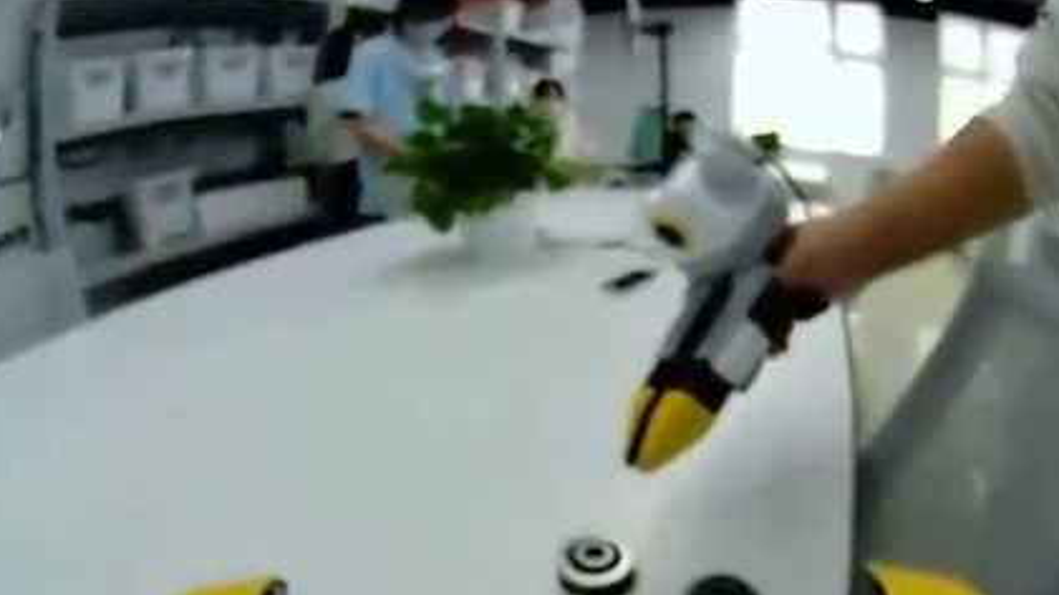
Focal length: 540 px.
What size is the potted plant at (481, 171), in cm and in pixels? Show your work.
Actual size ≈ 24.7 cm
Edge pixels: (450, 228), (517, 106)
Size in the image = √((517 − 450)² + (228 − 106)²) = 139 px
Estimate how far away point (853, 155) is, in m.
4.312
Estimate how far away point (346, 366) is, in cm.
54.7
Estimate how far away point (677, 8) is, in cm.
470.4
